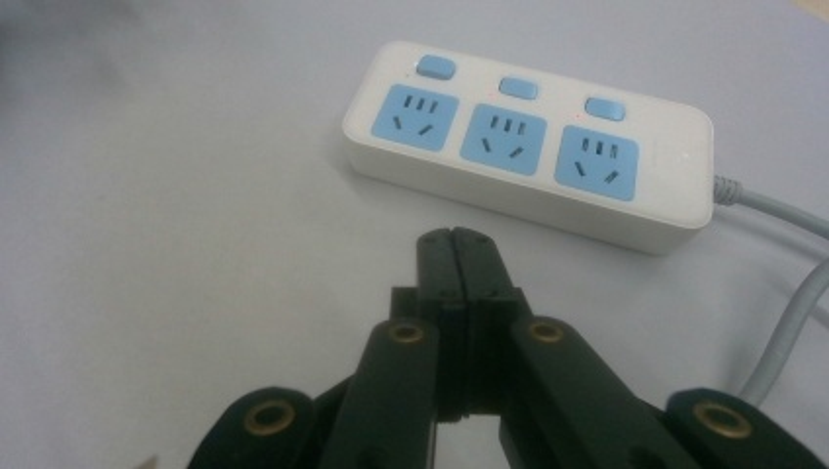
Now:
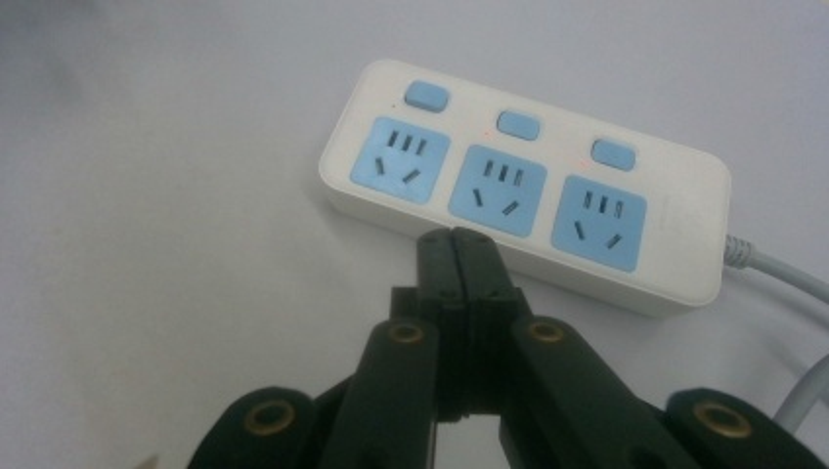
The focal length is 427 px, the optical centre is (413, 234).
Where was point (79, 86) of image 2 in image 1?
[123, 79]
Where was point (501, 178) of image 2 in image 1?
[506, 129]
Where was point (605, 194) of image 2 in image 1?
[600, 139]
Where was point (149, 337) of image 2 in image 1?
[184, 285]
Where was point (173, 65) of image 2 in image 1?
[206, 60]
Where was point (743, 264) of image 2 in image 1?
[732, 200]
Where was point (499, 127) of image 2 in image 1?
[501, 90]
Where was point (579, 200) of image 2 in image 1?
[577, 145]
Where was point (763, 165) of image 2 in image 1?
[742, 126]
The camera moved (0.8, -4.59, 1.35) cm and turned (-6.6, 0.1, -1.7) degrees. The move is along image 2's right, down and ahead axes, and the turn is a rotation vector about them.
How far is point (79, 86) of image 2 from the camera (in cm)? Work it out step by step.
Match in image 1: (123, 79)
Lens distortion: small
With the camera's turn undone = (123, 79) rotated by (6.6, -0.1, 1.7) degrees = (112, 11)
Shift in y = 11 - 86 = -75 px
Pixels from centre = 11 - 234 = -223 px
Depth = (focal length * move down - pixels from centre * move ahead) / shift = (427 * (-4.59) - (-223) * 1.35) / (-75) = (-1959.93 - (-301.05)) / (-75) = -1658.88 / (-75) = 22.1 cm
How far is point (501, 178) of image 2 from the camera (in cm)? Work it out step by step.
Match in image 1: (506, 129)
Lens distortion: small
With the camera's turn undone = (506, 129) rotated by (6.6, -0.1, 1.7) degrees = (512, 78)
Shift in y = 78 - 178 = -100 px
Pixels from centre = 78 - 234 = -156 px
Depth = (focal length * move down - pixels from centre * move ahead) / shift = (427 * (-4.59) - (-156) * 1.35) / (-100) = (-1959.93 - (-210.6)) / (-100) = -1749.33 / (-100) = 17.5 cm
